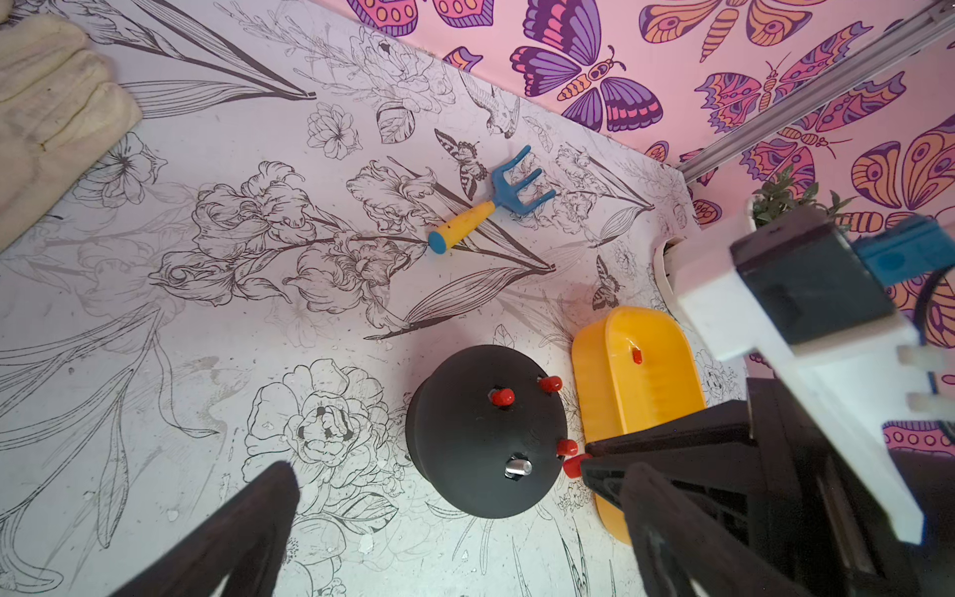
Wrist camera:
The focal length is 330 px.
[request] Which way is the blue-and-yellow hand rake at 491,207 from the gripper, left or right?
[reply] right
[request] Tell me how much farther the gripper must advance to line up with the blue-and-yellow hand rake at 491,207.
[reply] 34.4 centimeters
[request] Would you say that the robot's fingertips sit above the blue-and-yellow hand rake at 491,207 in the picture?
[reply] no
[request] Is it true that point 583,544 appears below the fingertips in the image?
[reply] yes
